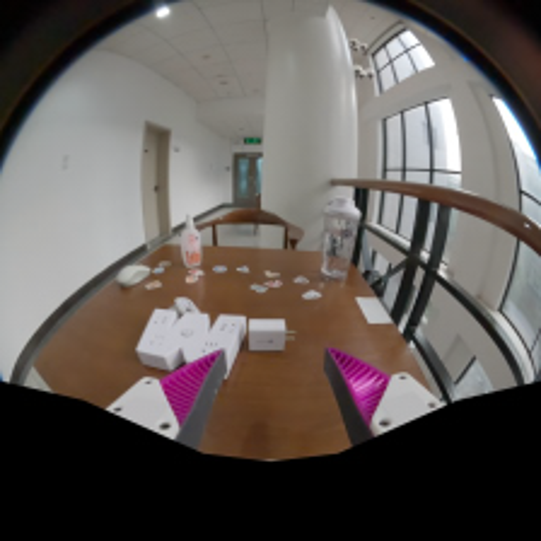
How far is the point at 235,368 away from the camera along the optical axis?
26.6cm

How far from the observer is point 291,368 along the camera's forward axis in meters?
0.270

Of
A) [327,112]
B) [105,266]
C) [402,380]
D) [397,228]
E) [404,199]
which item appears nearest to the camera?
[402,380]

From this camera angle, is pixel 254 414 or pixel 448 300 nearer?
pixel 254 414

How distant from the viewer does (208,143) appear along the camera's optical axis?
513.2 centimetres

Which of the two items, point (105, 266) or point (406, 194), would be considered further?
point (105, 266)

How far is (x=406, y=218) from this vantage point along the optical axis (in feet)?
14.622

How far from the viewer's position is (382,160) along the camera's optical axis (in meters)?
5.041

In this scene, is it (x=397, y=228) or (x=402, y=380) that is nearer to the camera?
(x=402, y=380)

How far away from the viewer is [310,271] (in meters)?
0.572

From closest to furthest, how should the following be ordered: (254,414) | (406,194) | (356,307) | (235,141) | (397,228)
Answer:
(254,414)
(356,307)
(406,194)
(397,228)
(235,141)

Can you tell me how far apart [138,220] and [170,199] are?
1.035m

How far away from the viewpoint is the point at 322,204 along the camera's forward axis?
1467 mm

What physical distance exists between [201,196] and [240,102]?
2753 millimetres

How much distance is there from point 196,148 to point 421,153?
5505mm

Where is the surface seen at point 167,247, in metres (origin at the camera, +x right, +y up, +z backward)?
(-0.390, 0.084, -0.732)

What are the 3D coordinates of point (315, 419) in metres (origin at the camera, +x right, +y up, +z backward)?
(0.051, -0.171, -0.193)

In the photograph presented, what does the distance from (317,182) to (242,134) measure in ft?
20.584

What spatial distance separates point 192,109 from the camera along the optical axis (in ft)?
11.775

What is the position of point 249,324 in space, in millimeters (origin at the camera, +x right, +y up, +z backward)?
(-29, -77, -288)

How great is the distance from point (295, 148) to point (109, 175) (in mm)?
2258

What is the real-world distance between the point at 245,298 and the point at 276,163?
136.2cm

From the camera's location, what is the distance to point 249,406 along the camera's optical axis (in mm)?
210
